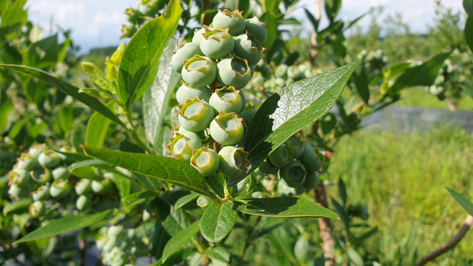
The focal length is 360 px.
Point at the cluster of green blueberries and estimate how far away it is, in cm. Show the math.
Pixel: (215, 93)
Opposite edges: (203, 175), (228, 11)
Size in pixels = √((228 − 203)² + (175 − 11)²) = 166 px
Actual size ≈ 5.8 cm
Distance = focal length × actual size ÷ size in pixels = 360 × 5.8 ÷ 166 = 12.6 cm
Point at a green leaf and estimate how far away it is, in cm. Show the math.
Pixel: (154, 167)
Opposite edges: (83, 147), (207, 187)
Size in pixels = √((207 − 83)² + (187 − 147)²) = 130 px
Actual size ≈ 3.8 cm
Distance = focal length × actual size ÷ size in pixels = 360 × 3.8 ÷ 130 = 10.5 cm
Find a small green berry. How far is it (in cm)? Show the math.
Pixel: (226, 129)
Opposite edges: (210, 123), (242, 134)
Size in pixels = √((242 − 210)² + (134 − 123)²) = 34 px
Actual size ≈ 1.1 cm
Distance = focal length × actual size ÷ size in pixels = 360 × 1.1 ÷ 34 = 11.6 cm
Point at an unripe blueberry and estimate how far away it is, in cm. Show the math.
Pixel: (195, 115)
Opposite edges: (178, 118), (213, 111)
Size in pixels = √((213 − 178)² + (118 − 111)²) = 36 px
Actual size ≈ 1.2 cm
Distance = focal length × actual size ÷ size in pixels = 360 × 1.2 ÷ 36 = 12.0 cm
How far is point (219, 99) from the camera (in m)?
0.12
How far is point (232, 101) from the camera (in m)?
0.12
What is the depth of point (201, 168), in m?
0.12
